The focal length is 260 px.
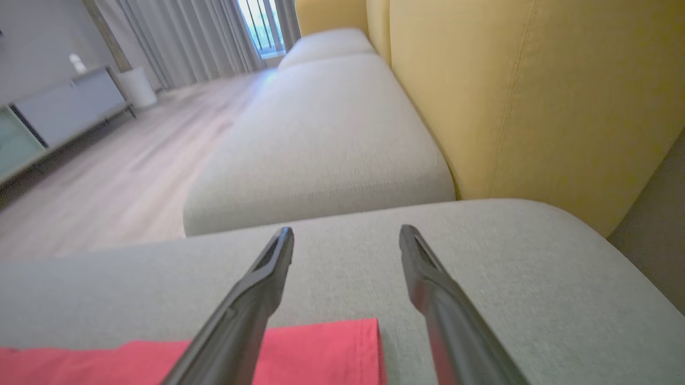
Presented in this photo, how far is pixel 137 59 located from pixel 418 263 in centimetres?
398.4

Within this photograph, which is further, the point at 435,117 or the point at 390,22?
the point at 390,22

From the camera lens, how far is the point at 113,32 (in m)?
2.552

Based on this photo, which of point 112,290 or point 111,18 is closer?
point 112,290

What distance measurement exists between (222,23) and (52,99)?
1.891m

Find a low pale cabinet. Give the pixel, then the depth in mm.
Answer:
(69, 105), 1866 mm

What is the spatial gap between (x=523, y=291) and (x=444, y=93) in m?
0.427

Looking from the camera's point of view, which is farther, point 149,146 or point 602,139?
point 149,146

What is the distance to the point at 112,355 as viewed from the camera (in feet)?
0.748

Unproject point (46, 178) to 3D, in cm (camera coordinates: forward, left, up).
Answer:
(171.3, 203.4, 24.0)

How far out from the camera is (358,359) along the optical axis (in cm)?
19.2

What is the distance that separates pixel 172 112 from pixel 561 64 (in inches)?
115.01

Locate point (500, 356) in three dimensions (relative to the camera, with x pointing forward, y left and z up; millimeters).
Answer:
(57, -35, -32)

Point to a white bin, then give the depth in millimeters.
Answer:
(130, 85), 2531 millimeters

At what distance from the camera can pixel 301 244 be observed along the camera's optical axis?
1.094ft

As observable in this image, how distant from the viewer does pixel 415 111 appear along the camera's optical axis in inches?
26.76

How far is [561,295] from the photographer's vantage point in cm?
23.3

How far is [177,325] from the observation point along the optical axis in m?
0.258

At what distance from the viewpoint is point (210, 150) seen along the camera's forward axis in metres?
1.567
